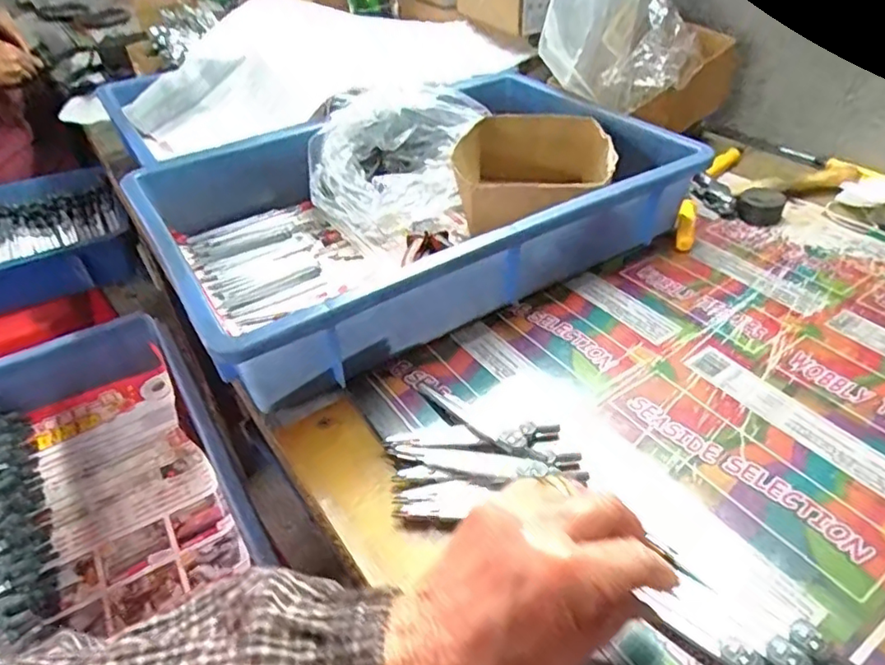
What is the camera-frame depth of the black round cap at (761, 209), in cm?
56.6
